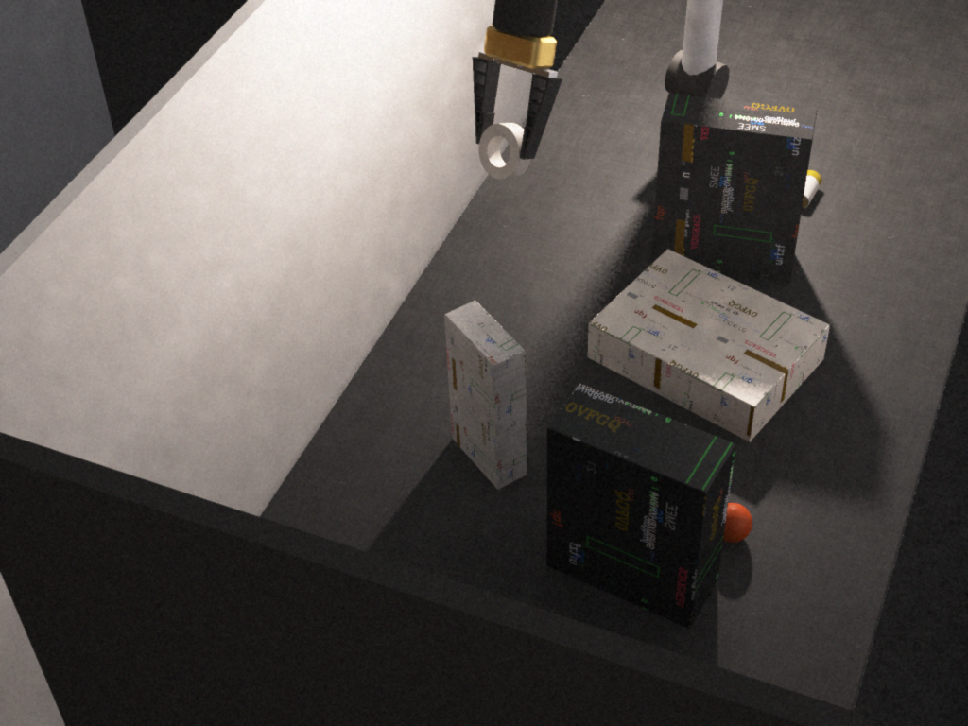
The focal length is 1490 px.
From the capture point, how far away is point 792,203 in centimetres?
169.6

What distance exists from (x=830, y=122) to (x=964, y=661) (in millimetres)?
804

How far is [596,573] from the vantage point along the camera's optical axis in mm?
1456

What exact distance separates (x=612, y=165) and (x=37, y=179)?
4.434 feet

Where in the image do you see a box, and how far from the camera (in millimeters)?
[636,503], 1352 millimeters

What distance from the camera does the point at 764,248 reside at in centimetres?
175.1

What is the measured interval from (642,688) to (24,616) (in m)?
0.54

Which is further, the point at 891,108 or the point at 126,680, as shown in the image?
the point at 891,108

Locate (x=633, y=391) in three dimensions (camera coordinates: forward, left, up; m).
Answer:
(1.661, -0.167, -0.032)

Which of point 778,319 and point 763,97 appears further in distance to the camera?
point 763,97

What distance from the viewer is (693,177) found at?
67.10 inches

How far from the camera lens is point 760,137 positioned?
1.64 meters

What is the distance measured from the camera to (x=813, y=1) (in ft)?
7.27

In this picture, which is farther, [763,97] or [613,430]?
[763,97]

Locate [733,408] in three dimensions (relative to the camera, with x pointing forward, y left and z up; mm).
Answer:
(1588, -265, -49)

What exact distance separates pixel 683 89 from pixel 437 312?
16.43 inches

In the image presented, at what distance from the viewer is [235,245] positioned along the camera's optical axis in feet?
6.11

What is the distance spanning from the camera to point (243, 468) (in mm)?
2052
